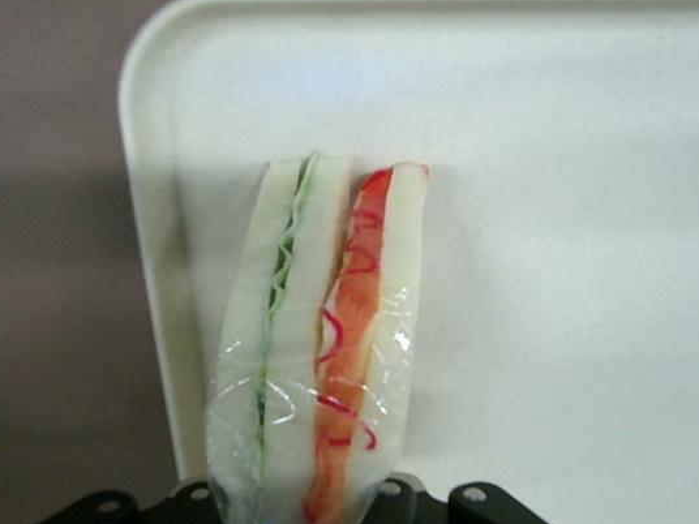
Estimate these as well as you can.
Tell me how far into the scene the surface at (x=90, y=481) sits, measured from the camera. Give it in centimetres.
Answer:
20.8 centimetres
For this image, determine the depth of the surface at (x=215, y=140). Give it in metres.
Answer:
0.169 metres
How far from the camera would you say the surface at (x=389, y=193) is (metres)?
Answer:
0.150 metres
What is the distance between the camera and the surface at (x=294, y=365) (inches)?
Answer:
4.5 inches
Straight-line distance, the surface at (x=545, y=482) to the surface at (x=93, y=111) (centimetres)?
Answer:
21.9 centimetres
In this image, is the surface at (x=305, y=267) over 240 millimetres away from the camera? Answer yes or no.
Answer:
No
